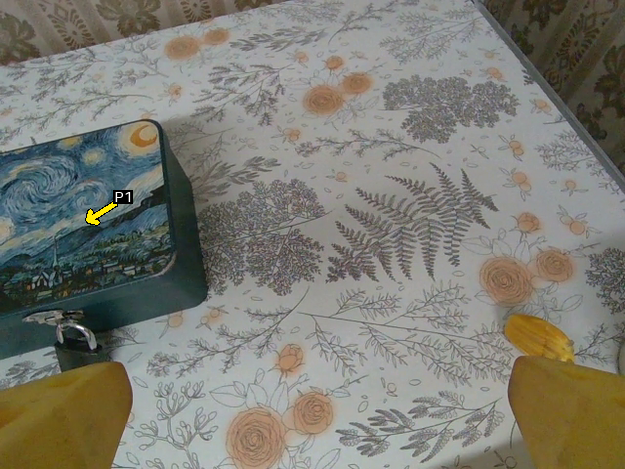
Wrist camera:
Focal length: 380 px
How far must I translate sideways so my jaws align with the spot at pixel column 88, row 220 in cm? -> Left: 14.7 centimeters.
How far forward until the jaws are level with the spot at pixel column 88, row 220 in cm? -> 15.8 centimeters.
